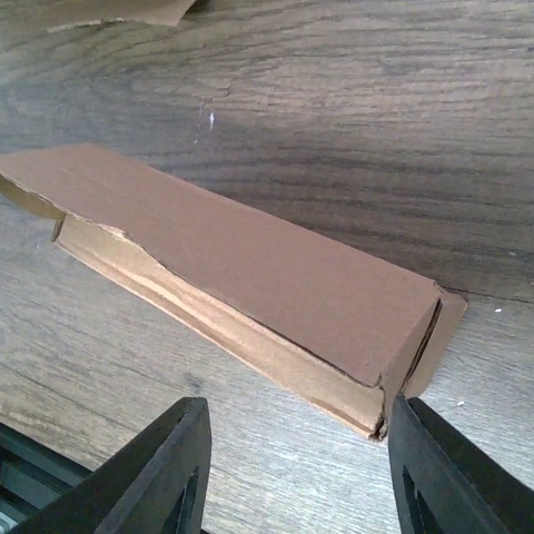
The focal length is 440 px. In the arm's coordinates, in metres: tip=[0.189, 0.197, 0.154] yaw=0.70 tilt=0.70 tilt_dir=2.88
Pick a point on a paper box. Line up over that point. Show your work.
Paper box: pixel (340, 325)
Going straight down, the gripper lands at: (363, 391)
Error right in the picture ~ 0.001 m
Error up in the picture ~ 0.021 m
Picture right, in the arm's axes = (cos(yaw), sin(yaw)) = (cos(0.70), sin(0.70)) = (0.765, 0.644)
Picture up, in the arm's axes = (-sin(yaw), cos(yaw)) = (-0.644, 0.765)
Move = error right * picture right + error up * picture up = 0.001 * (0.765, 0.644) + 0.021 * (-0.644, 0.765) = (-0.013, 0.017) m
Goal = tip + move = (0.189, 0.197) + (-0.013, 0.017) = (0.176, 0.214) m
Distance to move = sqrt((-0.013)**2 + 0.017**2) = 0.021 m
Lined up to begin with (within 0.02 m)? 0.021 >= 0.02, so no
